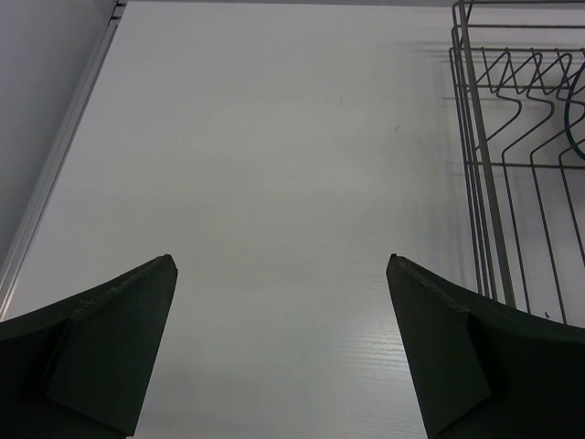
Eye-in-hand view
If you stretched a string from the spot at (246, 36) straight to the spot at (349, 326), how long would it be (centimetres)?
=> 42.4 centimetres.
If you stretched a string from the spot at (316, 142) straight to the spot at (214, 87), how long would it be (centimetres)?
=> 16.4 centimetres.
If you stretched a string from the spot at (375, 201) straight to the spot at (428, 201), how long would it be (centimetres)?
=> 5.9 centimetres.
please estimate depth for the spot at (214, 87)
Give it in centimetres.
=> 47.9 centimetres.
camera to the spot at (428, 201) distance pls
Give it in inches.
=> 15.6 inches.
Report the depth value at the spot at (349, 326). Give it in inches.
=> 13.8 inches.
